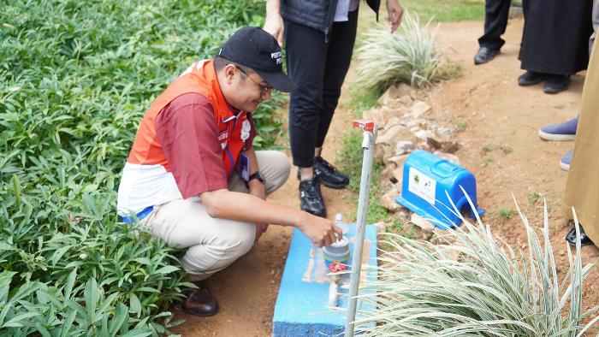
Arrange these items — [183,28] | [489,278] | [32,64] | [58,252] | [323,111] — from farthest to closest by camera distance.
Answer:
[183,28]
[32,64]
[323,111]
[58,252]
[489,278]

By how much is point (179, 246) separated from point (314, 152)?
1.04 metres

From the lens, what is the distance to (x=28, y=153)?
11.0 feet

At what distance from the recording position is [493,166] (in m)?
3.56

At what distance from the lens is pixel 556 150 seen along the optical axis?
3.47m

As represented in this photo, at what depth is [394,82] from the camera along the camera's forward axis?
16.4ft

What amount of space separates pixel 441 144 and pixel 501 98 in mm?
711

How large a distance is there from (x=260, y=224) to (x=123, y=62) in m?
2.13

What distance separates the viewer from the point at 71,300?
84.7 inches

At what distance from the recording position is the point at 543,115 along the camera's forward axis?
3842 mm

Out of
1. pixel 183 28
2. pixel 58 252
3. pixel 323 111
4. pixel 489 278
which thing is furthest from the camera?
pixel 183 28

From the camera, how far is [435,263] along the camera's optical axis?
216cm

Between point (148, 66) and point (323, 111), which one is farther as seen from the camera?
point (148, 66)

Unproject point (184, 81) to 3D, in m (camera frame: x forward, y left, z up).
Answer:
(2.52, 0.47, 0.36)

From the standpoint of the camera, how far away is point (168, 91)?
2553mm

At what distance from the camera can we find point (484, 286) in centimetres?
193

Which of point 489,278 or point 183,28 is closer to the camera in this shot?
point 489,278

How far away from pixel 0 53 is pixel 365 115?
8.59ft

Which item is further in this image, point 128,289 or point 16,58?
point 16,58

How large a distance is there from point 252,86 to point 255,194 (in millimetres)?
658

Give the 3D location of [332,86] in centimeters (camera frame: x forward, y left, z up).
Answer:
(340, -18, 45)

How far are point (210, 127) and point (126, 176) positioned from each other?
1.74 ft

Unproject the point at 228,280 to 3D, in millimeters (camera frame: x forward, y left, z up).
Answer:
(2992, 344, -548)
